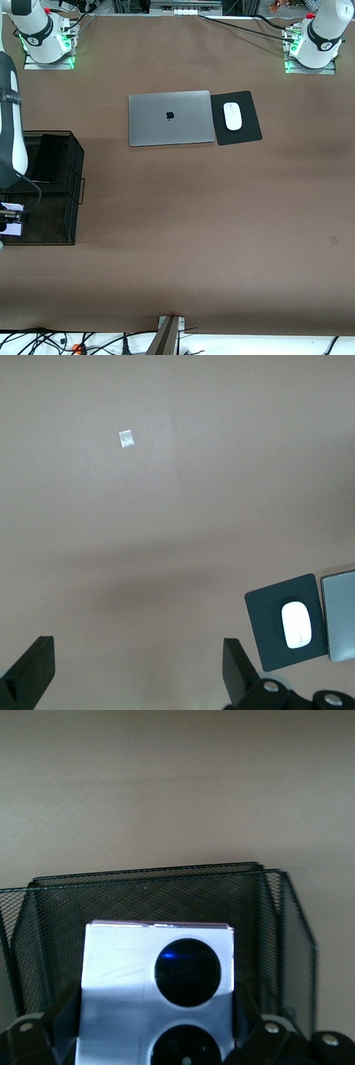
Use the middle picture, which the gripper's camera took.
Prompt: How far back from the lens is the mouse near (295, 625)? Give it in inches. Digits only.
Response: 24.7

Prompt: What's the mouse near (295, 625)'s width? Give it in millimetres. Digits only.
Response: 59

